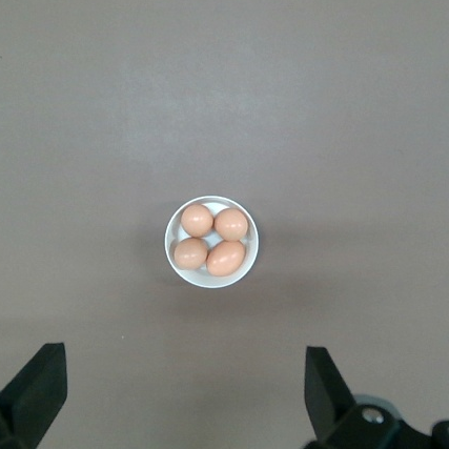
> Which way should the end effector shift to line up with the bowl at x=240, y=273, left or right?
right
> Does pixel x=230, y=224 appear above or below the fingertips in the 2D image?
above
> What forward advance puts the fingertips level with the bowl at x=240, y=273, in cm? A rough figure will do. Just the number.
36
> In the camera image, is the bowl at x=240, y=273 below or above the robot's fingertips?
above
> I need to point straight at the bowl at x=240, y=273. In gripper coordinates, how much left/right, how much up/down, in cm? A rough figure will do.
5 right, 7 down
